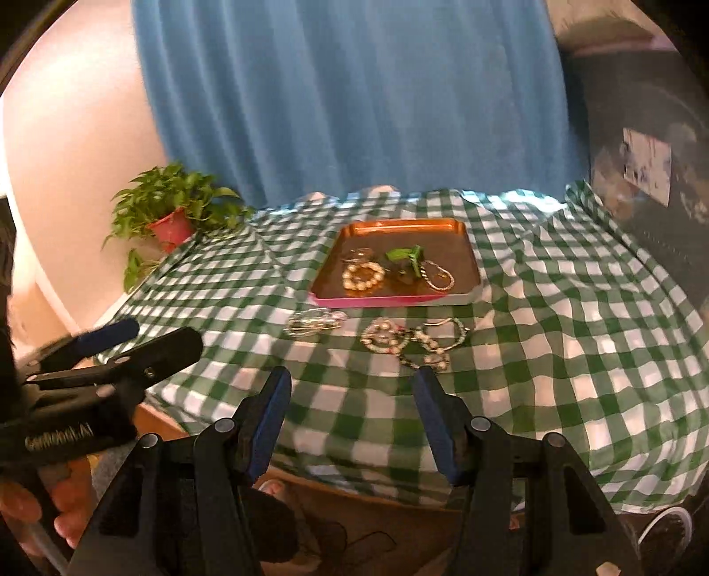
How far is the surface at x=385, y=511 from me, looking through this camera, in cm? about 52.9 centimeters
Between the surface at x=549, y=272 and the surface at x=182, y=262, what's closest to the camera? the surface at x=549, y=272
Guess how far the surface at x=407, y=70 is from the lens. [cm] about 43.2 centimeters
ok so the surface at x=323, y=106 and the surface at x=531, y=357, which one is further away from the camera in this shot the surface at x=323, y=106
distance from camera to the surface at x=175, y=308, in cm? about 48.2 centimeters
